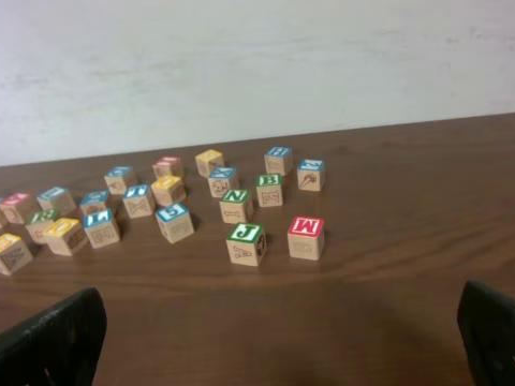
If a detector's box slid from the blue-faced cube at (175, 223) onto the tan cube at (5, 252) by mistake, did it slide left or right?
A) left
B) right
A
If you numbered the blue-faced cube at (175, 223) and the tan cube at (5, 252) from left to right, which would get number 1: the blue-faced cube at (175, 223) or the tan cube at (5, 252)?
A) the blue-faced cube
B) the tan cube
B
